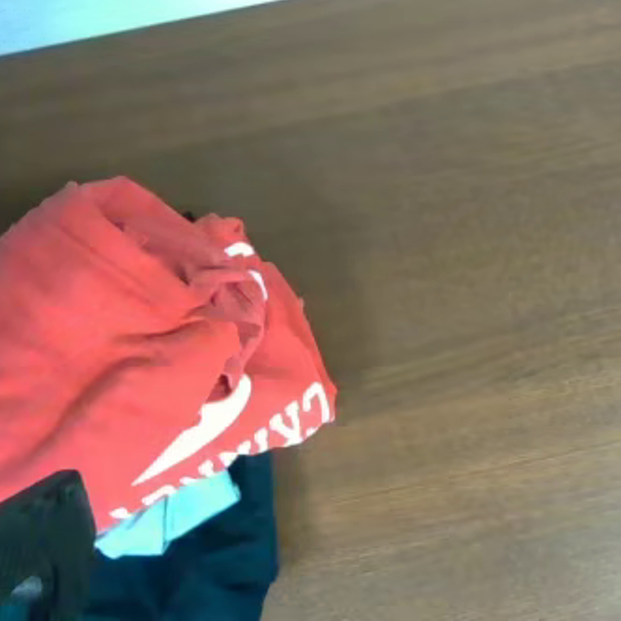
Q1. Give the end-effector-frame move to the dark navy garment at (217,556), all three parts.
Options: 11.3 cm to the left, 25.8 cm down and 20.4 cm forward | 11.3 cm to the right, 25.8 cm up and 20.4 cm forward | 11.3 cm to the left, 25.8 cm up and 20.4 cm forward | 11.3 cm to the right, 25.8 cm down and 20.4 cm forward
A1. 11.3 cm to the left, 25.8 cm down and 20.4 cm forward

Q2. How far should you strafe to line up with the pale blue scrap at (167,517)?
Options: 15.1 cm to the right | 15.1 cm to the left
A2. 15.1 cm to the left

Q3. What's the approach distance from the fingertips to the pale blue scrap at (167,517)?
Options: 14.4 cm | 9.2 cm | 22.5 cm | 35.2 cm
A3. 22.5 cm

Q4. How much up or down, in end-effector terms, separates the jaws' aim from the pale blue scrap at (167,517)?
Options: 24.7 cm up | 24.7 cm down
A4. 24.7 cm down

